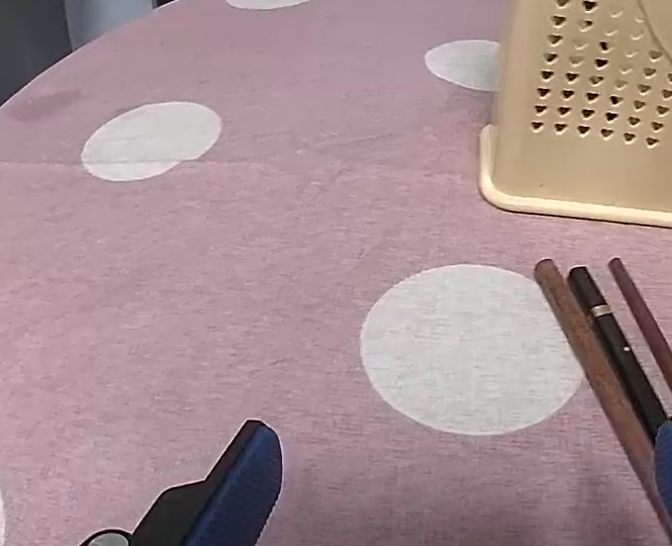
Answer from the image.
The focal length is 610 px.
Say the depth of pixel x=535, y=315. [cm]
around 19.2 cm
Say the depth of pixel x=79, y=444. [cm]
around 16.6 cm
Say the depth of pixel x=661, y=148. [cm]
around 19.8 cm
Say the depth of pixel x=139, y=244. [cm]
around 22.7 cm
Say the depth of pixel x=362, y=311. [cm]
around 19.8 cm
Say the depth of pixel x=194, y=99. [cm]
around 30.5 cm
